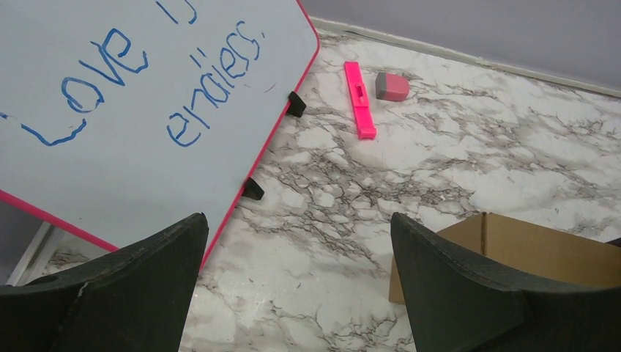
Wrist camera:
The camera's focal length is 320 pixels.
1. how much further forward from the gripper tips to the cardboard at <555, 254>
Around 0.9 in to go.
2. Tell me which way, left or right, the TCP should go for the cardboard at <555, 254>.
Right, I think.
